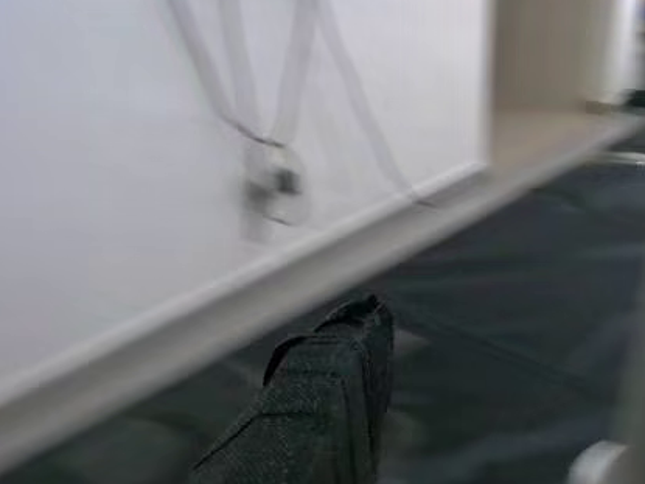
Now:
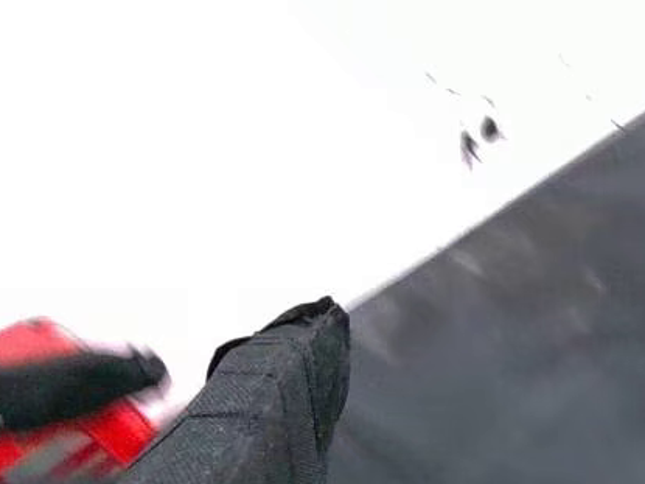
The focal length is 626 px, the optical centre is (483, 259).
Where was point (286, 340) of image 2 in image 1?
on the gripper
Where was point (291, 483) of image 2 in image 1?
on the gripper
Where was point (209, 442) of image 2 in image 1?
on the gripper
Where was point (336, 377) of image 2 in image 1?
on the gripper
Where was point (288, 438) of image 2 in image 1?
on the gripper
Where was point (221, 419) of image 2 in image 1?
on the gripper
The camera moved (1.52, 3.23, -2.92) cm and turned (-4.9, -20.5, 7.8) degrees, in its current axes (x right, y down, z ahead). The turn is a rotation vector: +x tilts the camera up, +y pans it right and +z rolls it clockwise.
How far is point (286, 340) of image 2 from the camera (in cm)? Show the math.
In image 1: it moves with the camera, so can't triangulate
Estimated depth ≈ 8.4 cm
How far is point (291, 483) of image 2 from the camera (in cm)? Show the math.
In image 1: it moves with the camera, so can't triangulate
Estimated depth ≈ 7.6 cm
